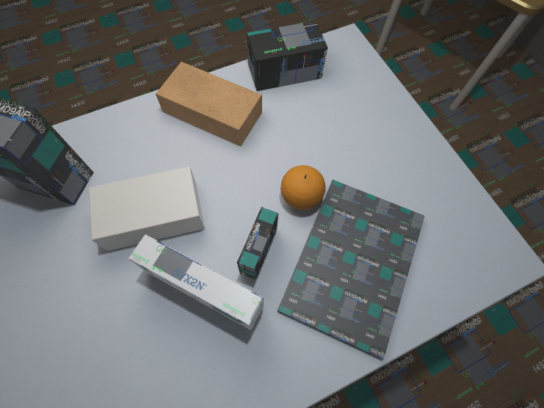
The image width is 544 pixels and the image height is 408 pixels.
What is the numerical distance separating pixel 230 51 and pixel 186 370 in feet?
4.47

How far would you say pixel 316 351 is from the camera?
0.49 metres

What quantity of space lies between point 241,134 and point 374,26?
131.7 centimetres

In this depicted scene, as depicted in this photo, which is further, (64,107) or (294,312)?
(64,107)

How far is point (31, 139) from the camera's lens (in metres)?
0.45

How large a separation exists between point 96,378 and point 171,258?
7.61 inches

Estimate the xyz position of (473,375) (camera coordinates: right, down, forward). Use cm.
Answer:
(58.4, 49.8, 104.6)

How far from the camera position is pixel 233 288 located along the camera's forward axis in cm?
44.1

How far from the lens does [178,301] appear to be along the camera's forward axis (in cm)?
51.5

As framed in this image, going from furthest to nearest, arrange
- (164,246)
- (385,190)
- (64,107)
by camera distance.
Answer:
(64,107) > (385,190) > (164,246)

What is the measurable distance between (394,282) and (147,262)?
0.35 metres

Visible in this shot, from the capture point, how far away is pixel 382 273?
0.53m

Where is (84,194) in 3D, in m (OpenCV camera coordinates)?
(-0.306, -0.015, 0.578)

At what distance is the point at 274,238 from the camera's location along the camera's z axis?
556 mm

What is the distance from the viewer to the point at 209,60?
1499mm

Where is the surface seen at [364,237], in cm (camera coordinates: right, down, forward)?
(14.2, 5.1, 55.0)

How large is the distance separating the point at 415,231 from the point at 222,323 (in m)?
0.32

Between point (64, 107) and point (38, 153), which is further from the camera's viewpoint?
point (64, 107)

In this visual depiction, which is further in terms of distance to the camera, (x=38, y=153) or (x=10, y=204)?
(x=10, y=204)

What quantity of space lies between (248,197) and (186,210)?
0.11 meters

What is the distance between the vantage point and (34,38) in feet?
5.01

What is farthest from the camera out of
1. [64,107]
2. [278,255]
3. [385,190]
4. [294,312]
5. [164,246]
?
[64,107]

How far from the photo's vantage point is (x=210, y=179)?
594 millimetres
